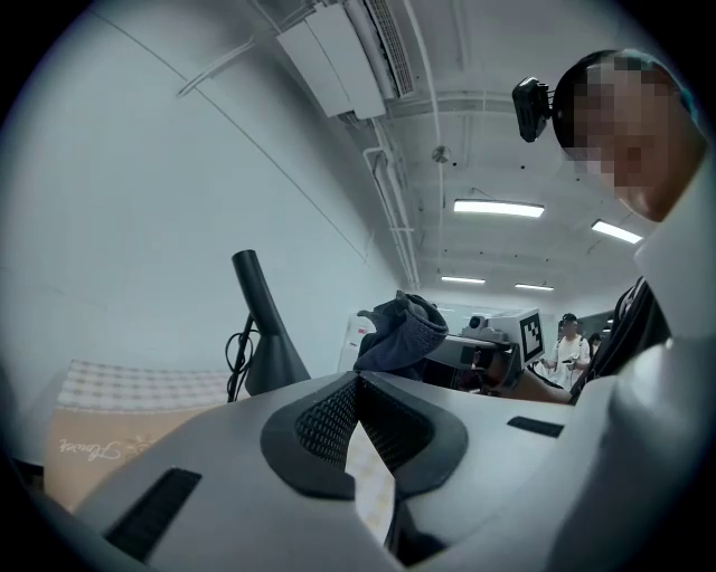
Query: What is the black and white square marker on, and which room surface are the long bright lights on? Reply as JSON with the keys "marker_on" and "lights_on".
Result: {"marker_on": "a white handheld device", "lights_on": "the ceiling"}
Query: quick check: the point at (450, 382) or the lamp at (263, 335) closer to cam?
Result: the point at (450, 382)
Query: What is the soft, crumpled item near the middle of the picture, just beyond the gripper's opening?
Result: A dark blue cloth.
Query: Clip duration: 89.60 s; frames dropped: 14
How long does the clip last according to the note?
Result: The clip lasts 89.60 s.
Query: How long would a straight line from the lamp at (263, 335) to the cloth at (403, 331) be (centimetres)? Spell it out.
Result: twenty-three centimetres
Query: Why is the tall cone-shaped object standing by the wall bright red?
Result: It isn't red; it's black.
Query: Distance from camera to the cloth at (403, 331): does it exceed 30 centimetres?
Result: no
